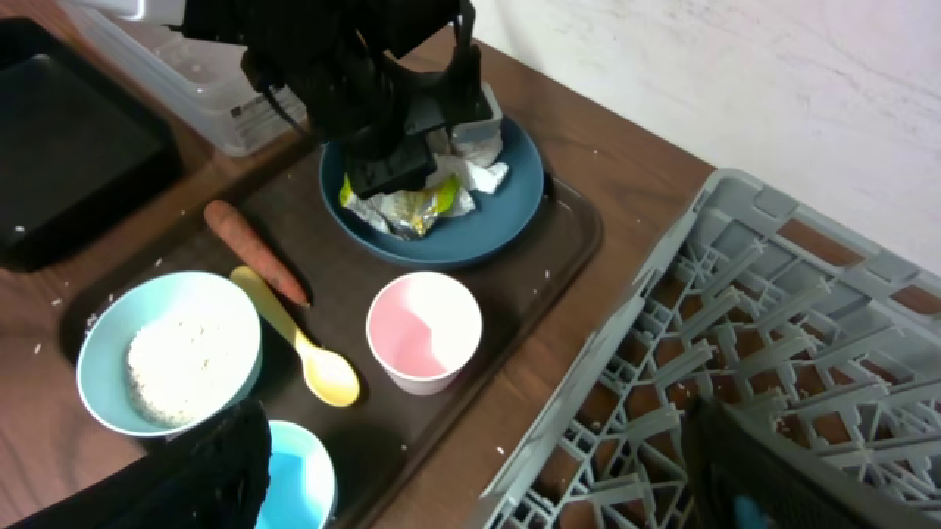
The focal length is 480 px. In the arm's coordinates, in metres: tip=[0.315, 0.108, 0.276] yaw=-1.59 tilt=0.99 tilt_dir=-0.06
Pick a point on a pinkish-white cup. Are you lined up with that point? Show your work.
Pinkish-white cup: pixel (422, 321)
Going straight down, the gripper lands at: (436, 526)
Offset right in the image ≈ -0.018 m
Offset up in the image ≈ 0.139 m
Image right, in the arm's axes = (cos(yaw), sin(yaw)) = (cos(-1.59), sin(-1.59)) = (-0.019, -1.000)
Image up, in the arm's axes = (-sin(yaw), cos(yaw)) = (1.000, -0.019)
Move = offset right · image right + offset up · image up = -0.018 · (-0.019, -1.000) + 0.139 · (1.000, -0.019) = (0.139, 0.015) m
Goal = tip + move = (0.315, 0.108) + (0.139, 0.015) = (0.454, 0.123) m
Length of the move = √(0.139² + 0.015²) = 0.140 m
Lined up (within 0.02 m)? 0.140 ≥ 0.02, so no
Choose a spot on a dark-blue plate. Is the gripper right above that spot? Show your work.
Dark-blue plate: pixel (468, 237)
Going straight down, the gripper lands at: (436, 526)
Offset right in the image ≈ 0.019 m
Offset up in the image ≈ 0.238 m
Image right, in the arm's axes = (cos(yaw), sin(yaw)) = (cos(-1.59), sin(-1.59)) = (-0.019, -1.000)
Image up, in the arm's axes = (-sin(yaw), cos(yaw)) = (1.000, -0.019)
Move = offset right · image right + offset up · image up = 0.019 · (-0.019, -1.000) + 0.238 · (1.000, -0.019) = (0.238, -0.024) m
Goal = tip + move = (0.315, 0.108) + (0.238, -0.024) = (0.553, 0.084) m
Length of the move = √(0.238² + (-0.024)²) = 0.239 m
Lined up (within 0.02 m)? 0.239 ≥ 0.02, so no
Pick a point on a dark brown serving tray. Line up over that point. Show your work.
Dark brown serving tray: pixel (380, 434)
Going straight down, the gripper lands at: (436, 526)
Offset right in the image ≈ -0.045 m
Offset up in the image ≈ 0.060 m
Image right, in the arm's axes = (cos(yaw), sin(yaw)) = (cos(-1.59), sin(-1.59)) = (-0.019, -1.000)
Image up, in the arm's axes = (-sin(yaw), cos(yaw)) = (1.000, -0.019)
Move = offset right · image right + offset up · image up = -0.045 · (-0.019, -1.000) + 0.060 · (1.000, -0.019) = (0.061, 0.044) m
Goal = tip + move = (0.315, 0.108) + (0.061, 0.044) = (0.376, 0.152) m
Length of the move = √(0.061² + 0.044²) = 0.075 m
Lined up before the move (within 0.02 m)? 0.075 ≥ 0.02, so no
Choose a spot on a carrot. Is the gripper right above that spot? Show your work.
Carrot: pixel (227, 222)
Going straight down, the gripper lands at: (436, 526)
Offset right in the image ≈ -0.190 m
Offset up in the image ≈ 0.223 m
Image right, in the arm's axes = (cos(yaw), sin(yaw)) = (cos(-1.59), sin(-1.59)) = (-0.019, -1.000)
Image up, in the arm's axes = (-sin(yaw), cos(yaw)) = (1.000, -0.019)
Move = offset right · image right + offset up · image up = -0.190 · (-0.019, -1.000) + 0.223 · (1.000, -0.019) = (0.227, 0.186) m
Goal = tip + move = (0.315, 0.108) + (0.227, 0.186) = (0.542, 0.294) m
Length of the move = √(0.227² + 0.186²) = 0.293 m
Lined up (within 0.02 m)? 0.293 ≥ 0.02, so no
